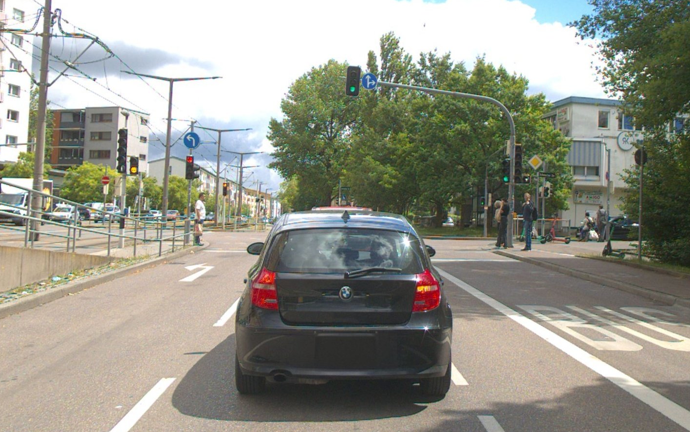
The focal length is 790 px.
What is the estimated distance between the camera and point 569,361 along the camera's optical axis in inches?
309

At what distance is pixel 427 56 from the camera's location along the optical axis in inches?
2789

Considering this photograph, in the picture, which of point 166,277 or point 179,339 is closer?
point 179,339

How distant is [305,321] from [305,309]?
0.09 meters

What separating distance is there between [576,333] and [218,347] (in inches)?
171

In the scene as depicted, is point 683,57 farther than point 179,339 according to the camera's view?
Yes

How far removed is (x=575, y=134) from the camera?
62.1m

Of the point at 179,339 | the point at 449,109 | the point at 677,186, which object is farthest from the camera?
the point at 449,109

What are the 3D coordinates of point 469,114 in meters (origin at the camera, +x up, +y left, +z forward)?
(7.05, -9.09, 57.15)

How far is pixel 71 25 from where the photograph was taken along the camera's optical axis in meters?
25.4

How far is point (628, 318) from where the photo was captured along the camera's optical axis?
10958 mm

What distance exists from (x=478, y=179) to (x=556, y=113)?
47.3 feet

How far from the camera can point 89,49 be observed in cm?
2839

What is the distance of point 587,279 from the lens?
668 inches

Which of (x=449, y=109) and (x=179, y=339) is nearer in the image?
(x=179, y=339)

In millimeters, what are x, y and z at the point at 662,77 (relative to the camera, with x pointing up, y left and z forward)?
(2448, -5879, 14410)

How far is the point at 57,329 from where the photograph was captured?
940 cm

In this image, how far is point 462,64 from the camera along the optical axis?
72799mm

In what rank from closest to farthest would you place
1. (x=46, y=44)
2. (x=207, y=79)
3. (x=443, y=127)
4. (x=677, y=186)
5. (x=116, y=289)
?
(x=116, y=289)
(x=677, y=186)
(x=46, y=44)
(x=207, y=79)
(x=443, y=127)

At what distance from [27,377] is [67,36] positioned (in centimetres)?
2384

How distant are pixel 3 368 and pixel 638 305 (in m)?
9.38

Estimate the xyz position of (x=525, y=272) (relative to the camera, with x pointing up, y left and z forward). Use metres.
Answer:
(-1.27, -4.27, 18.52)

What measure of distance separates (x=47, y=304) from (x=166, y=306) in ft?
5.78
